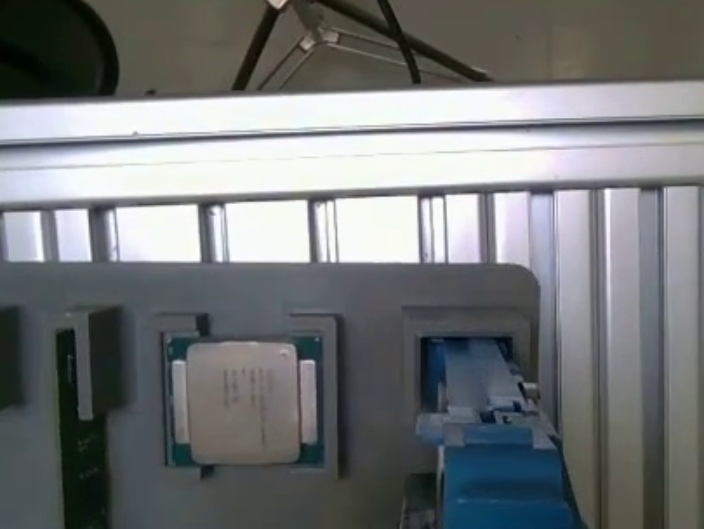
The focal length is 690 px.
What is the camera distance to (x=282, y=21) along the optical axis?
1.062 m

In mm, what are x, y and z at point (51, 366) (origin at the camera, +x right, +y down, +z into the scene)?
(-97, 33, 232)

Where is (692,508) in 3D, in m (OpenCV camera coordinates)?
(0.130, 0.093, 0.246)

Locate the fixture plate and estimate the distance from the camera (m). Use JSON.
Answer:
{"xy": [362, 321], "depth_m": 0.242}

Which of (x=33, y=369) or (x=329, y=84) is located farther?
(x=329, y=84)

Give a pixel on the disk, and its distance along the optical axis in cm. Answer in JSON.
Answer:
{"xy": [482, 392], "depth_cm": 16.3}

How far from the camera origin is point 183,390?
0.791 feet

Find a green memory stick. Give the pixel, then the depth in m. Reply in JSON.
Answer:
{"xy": [87, 477], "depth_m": 0.245}

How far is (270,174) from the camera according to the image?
263mm

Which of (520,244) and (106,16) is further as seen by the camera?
(106,16)

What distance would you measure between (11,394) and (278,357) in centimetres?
9.5

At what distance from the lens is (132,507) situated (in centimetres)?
25.0

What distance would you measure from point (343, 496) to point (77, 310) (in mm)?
111

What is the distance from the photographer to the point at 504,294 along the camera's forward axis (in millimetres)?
242

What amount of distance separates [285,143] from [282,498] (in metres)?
0.129

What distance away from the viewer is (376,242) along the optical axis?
10.31 inches

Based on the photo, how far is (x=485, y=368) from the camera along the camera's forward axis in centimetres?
18.8

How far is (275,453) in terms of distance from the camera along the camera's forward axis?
0.238 m

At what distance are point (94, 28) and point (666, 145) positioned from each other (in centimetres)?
102.0
